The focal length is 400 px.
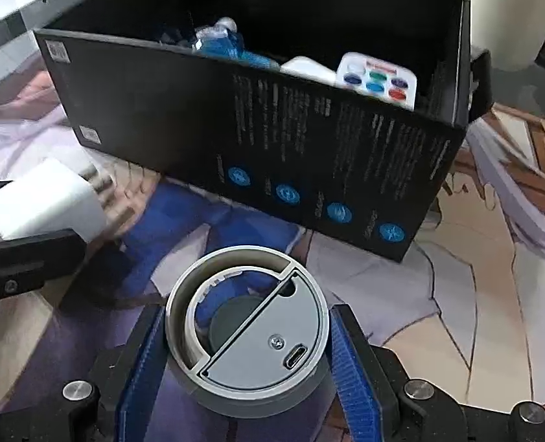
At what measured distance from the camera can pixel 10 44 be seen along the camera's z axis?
11.11 inches

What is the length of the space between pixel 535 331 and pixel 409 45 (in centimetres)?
15.7

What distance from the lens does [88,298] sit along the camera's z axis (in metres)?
0.146

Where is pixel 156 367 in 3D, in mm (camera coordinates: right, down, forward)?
(-31, 40, 99)

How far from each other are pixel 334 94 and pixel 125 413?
0.319 feet

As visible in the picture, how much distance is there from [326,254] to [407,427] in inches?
3.70

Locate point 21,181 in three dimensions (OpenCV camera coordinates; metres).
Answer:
(-0.102, -0.016, 0.138)

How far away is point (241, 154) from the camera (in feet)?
0.485

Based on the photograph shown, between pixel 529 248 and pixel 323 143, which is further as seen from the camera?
pixel 529 248

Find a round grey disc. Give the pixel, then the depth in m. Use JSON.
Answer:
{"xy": [247, 329], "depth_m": 0.114}

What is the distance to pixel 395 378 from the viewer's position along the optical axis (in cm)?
8.3

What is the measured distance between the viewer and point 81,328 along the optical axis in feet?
0.455

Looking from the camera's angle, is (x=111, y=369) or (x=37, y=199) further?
(x=37, y=199)

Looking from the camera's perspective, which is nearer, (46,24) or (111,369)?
(111,369)

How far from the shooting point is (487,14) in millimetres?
231

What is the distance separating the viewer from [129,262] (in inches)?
6.15

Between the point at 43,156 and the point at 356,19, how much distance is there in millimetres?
189

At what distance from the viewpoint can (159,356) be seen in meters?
0.104
